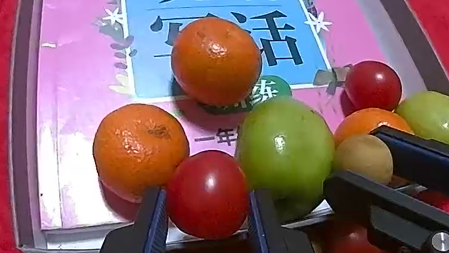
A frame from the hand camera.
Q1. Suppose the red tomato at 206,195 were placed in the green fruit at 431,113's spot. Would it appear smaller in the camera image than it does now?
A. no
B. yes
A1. B

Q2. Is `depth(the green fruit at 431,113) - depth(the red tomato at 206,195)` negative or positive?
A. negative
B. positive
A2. B

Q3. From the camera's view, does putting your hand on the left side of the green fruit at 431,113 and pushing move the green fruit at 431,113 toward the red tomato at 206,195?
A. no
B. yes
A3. A

